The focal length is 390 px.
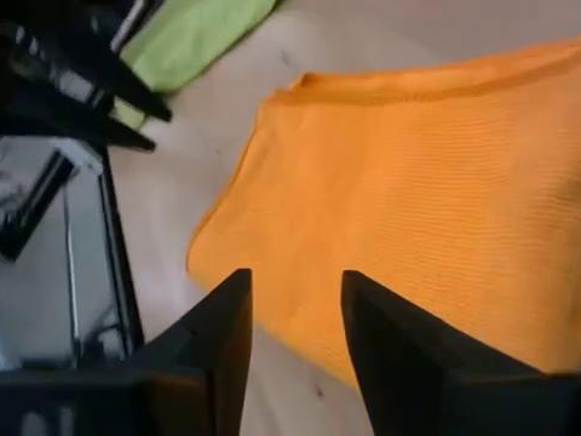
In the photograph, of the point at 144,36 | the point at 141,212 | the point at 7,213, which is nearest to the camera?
the point at 141,212

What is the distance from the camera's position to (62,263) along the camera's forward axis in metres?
0.481

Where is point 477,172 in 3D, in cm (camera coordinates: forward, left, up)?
(17.0, -7.8, 1.9)

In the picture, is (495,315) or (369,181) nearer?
(495,315)

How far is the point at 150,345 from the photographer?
0.202ft

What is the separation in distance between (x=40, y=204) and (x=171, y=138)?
346 millimetres

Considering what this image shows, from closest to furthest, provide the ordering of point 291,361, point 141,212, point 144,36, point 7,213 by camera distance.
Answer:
point 291,361
point 141,212
point 144,36
point 7,213

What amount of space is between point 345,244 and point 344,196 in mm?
27

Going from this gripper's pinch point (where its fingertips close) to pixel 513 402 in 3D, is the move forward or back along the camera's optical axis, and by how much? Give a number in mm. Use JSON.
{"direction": "back", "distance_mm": 62}

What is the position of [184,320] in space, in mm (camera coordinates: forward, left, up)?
(70, 19, -19)

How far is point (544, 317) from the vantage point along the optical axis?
0.138 m

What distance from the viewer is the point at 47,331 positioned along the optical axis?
17.62 inches

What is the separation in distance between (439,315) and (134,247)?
0.955 ft

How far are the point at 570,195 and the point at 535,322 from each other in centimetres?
4.6

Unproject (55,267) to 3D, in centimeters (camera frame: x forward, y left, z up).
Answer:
(49.3, 30.7, -6.4)

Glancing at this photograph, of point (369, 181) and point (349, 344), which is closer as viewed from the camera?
point (349, 344)

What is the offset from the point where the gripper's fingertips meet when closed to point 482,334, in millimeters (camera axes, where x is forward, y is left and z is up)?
(39, -66, -24)

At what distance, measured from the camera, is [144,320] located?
1.032ft

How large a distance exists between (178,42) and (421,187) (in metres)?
0.349

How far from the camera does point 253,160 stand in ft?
0.890

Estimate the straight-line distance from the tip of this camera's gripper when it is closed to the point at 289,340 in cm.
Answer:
10.5

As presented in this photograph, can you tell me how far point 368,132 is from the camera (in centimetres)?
21.7

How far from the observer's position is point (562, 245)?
0.140m

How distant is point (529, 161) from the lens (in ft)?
0.506

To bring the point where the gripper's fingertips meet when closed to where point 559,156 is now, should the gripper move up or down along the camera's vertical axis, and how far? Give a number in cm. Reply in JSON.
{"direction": "up", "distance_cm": 4.1}

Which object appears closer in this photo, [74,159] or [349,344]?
[349,344]

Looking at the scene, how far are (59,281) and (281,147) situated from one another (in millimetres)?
372
